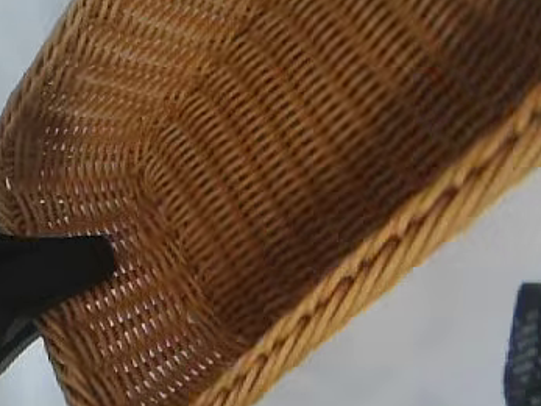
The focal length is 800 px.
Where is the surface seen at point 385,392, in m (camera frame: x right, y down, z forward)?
(0.048, 0.079, 0.350)

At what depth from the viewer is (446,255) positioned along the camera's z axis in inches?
12.96

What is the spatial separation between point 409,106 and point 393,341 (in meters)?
0.100

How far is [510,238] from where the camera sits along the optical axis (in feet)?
1.025

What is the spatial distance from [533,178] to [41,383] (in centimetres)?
34.2

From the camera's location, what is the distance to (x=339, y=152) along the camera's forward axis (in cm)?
34.0

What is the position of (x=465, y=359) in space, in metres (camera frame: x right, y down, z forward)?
(0.076, 0.061, 0.327)

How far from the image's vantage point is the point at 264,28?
36.4cm

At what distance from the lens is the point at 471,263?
1.059 ft

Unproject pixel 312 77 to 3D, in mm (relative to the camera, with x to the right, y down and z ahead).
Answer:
(18, -55, 348)

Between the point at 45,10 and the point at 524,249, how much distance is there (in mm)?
333

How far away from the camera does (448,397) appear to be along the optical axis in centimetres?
33.2

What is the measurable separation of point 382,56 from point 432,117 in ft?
0.112

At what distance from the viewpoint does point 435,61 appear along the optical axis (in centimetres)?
31.0

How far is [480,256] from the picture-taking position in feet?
1.051

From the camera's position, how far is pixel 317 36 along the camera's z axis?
345mm

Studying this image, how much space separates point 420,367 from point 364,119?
0.104 metres

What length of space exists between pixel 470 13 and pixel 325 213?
0.335 feet
